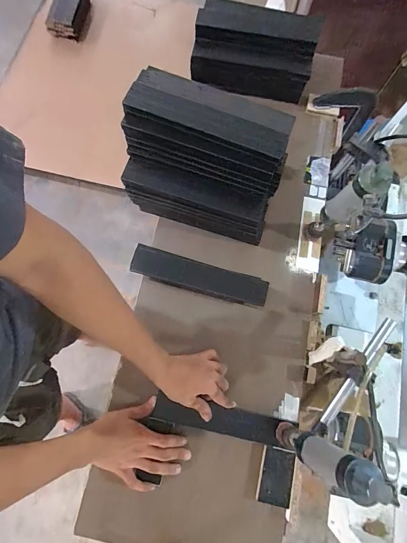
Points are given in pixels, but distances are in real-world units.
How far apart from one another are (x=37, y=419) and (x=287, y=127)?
770mm

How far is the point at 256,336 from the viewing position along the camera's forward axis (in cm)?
67.1

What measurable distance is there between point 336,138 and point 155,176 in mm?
553

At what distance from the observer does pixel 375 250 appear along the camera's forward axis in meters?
0.678

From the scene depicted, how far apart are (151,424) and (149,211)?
0.450m

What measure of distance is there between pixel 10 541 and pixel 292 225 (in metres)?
1.641

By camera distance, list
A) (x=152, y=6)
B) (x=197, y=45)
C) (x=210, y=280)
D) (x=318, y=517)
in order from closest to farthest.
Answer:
(x=210, y=280)
(x=197, y=45)
(x=318, y=517)
(x=152, y=6)

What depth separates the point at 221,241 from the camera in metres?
0.725

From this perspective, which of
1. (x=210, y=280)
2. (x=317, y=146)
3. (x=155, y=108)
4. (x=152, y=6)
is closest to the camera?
(x=155, y=108)

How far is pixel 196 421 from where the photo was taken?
0.618 meters

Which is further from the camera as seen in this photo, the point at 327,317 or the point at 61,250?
the point at 327,317

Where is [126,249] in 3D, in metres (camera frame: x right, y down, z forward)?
(-0.407, -0.119, 1.640)

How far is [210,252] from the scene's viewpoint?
72.9 centimetres

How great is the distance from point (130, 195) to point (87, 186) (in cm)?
117.7

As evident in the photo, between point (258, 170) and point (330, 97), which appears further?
point (330, 97)

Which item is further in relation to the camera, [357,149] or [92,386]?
[92,386]

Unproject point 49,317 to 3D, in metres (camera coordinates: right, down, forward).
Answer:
(-0.308, 0.093, 0.621)

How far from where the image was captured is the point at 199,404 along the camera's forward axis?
0.594 metres

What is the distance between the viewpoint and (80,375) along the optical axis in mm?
1453

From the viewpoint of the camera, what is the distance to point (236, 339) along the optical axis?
2.200 feet

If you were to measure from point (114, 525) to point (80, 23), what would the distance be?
97.43 inches

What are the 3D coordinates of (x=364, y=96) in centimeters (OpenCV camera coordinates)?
(41.1, -44.5, 78.9)

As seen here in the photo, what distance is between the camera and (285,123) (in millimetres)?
538
